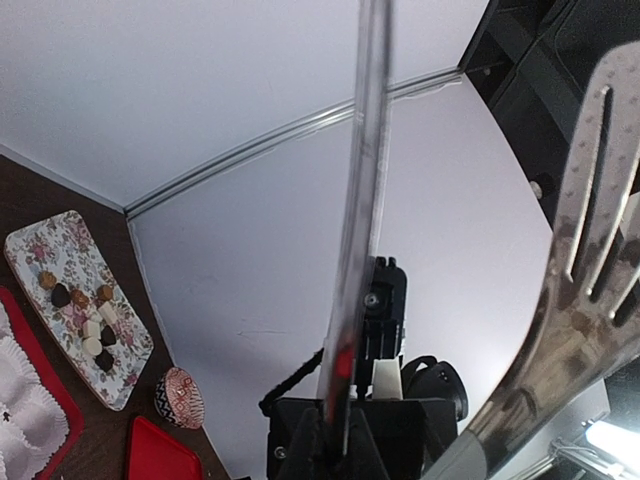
The 3D distance between the surface at (161, 269) and the surface at (112, 89) comes to 44 centimetres.
The 3D distance between the surface at (565, 114) and the surface at (227, 238) comes to 226 centimetres.
The 3D distance between the surface at (257, 231) and the surface at (561, 34) comes to 236 centimetres.
